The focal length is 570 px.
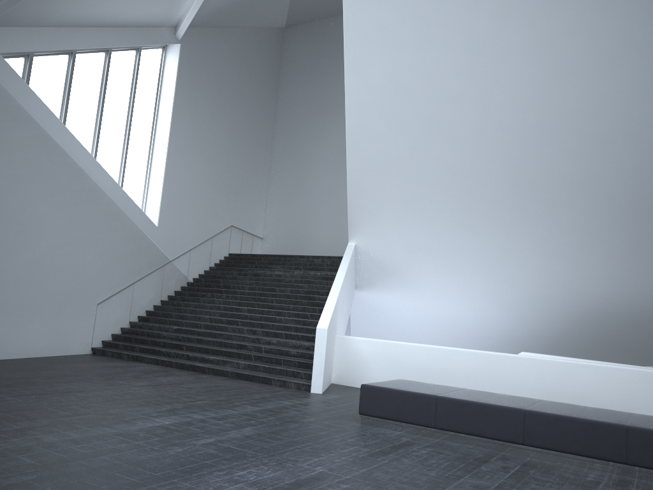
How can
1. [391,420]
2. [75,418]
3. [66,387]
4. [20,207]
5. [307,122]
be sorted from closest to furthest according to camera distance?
[75,418]
[391,420]
[66,387]
[20,207]
[307,122]

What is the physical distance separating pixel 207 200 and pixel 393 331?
315 inches

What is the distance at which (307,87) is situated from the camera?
25.5 meters

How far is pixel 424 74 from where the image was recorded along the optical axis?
38.0 ft

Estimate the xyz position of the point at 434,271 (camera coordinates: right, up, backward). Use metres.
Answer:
(3.01, -0.74, -15.73)

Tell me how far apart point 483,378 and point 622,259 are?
13.1 feet

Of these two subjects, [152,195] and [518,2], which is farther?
[152,195]

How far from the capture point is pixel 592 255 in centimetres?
1226

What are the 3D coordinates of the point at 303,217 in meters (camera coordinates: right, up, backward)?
(-0.98, 1.20, -24.48)

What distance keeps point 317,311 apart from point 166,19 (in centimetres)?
944

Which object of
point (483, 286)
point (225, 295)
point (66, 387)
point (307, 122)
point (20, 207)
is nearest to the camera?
point (66, 387)

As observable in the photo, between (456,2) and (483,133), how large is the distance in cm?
273

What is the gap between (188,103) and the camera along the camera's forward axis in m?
18.5

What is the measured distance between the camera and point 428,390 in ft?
26.8

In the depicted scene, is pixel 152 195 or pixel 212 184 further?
pixel 212 184

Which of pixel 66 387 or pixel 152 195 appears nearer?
pixel 66 387

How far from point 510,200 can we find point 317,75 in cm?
1502

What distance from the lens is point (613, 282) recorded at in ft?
40.7

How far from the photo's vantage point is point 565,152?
35.9ft

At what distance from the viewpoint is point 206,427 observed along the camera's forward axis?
23.2 ft

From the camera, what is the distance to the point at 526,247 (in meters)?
13.2

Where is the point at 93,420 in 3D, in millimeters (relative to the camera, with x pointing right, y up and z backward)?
(-2824, -2129, -6852)

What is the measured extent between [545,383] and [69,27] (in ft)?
42.2
